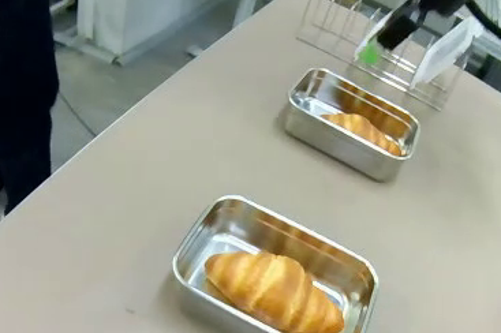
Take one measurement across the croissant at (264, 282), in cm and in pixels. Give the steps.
Real size: about 14.3 cm
Opposite edges: (215, 255), (343, 326)
Size in the image = sqrt((343 - 215)^2 + (326 - 255)^2) = 146 px
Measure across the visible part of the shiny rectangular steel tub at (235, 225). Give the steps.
Real size: about 19.0 cm
Opposite edges: (184, 239), (366, 330)
Size in the image = sqrt((366 - 184)^2 + (330 - 239)^2) = 203 px
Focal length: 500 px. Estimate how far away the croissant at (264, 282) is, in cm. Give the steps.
Distance = focal length * real size / size in the image = 500 * 14.3 / 146 = 49.0 cm
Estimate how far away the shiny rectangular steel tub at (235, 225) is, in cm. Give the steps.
Distance = focal length * real size / size in the image = 500 * 19.0 / 203 = 46.8 cm
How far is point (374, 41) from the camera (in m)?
0.59
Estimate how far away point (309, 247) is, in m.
0.49
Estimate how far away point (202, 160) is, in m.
0.60
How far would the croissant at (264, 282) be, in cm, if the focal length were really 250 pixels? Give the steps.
Distance = focal length * real size / size in the image = 250 * 14.3 / 146 = 24.5 cm
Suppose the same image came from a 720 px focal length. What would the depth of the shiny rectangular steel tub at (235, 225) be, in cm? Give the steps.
Distance = focal length * real size / size in the image = 720 * 19.0 / 203 = 67.4 cm
